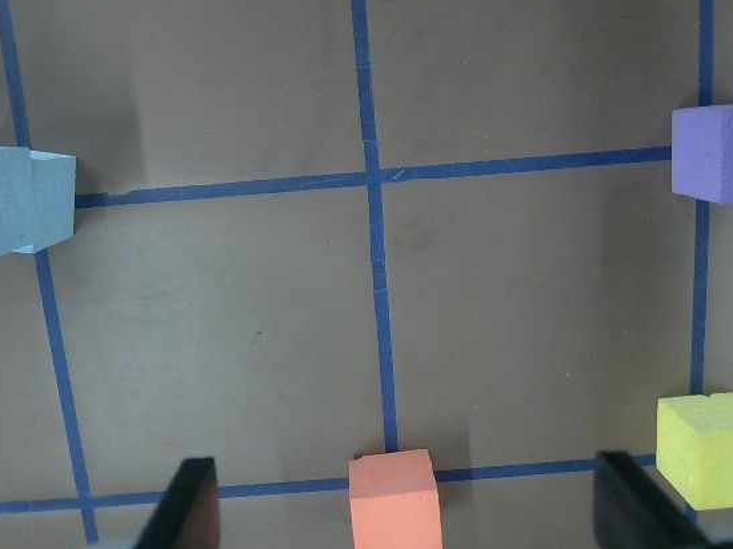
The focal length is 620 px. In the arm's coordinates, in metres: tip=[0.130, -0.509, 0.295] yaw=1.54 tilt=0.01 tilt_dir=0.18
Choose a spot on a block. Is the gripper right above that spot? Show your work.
Block: pixel (719, 439)
Spot straight below the gripper: (372, 273)
Offset right in the image ≈ 0.232 m
Offset up in the image ≈ -0.110 m
Image right, in the arm's axes = (cos(yaw), sin(yaw)) = (cos(1.54), sin(1.54)) = (0.031, 1.000)
Image up, in the arm's axes = (-sin(yaw), cos(yaw)) = (-1.000, 0.031)
Move = offset right × image right + offset up × image up = 0.232 × (0.031, 1.000) + (-0.110) × (-1.000, 0.031) = (0.117, 0.229) m
New position = tip + move = (0.130, -0.509) + (0.117, 0.229) = (0.247, -0.280) m
Distance to move = √(0.117² + 0.229²) = 0.257 m
Lined up (within 0.02 m)? 0.257 ≥ 0.02, so no
